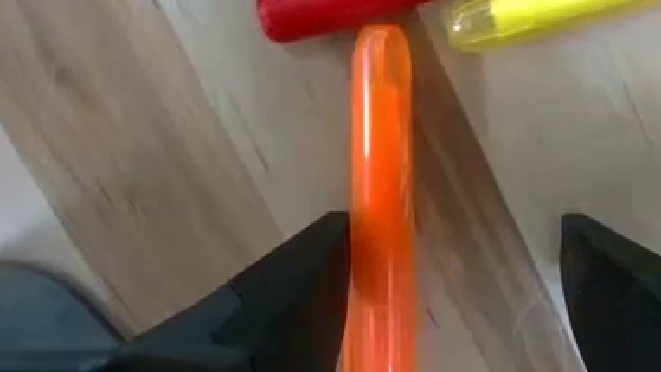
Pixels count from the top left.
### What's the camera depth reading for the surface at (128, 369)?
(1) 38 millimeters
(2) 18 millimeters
1

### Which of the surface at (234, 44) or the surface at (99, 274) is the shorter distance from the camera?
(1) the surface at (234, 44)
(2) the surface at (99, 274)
1

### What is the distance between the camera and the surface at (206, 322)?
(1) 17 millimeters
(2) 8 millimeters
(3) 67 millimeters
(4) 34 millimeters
3

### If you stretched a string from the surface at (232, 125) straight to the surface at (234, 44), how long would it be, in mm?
15 millimeters.

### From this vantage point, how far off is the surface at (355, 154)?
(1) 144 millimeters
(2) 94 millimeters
2

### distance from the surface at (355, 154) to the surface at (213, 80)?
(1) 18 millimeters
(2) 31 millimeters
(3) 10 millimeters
2

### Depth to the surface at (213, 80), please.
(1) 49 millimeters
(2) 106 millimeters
2

